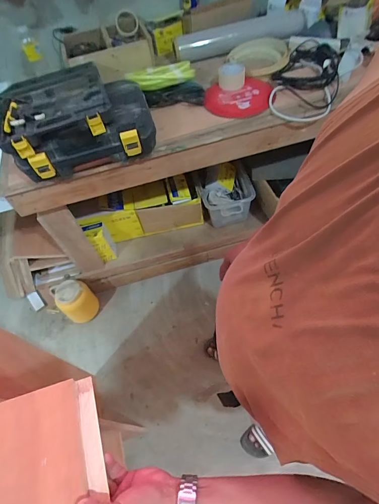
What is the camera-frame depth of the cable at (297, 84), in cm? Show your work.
Opposite edges: (289, 57), (338, 87)
Real size parallel to the image plane ≈ 19.4 cm
Size in pixels = √((338 - 289)² + (87 - 57)²) = 57 px
Focal length ≈ 310 px
Depth = focal length × real size / size in pixels = 310 × 19.4 / 57 = 105.5 cm
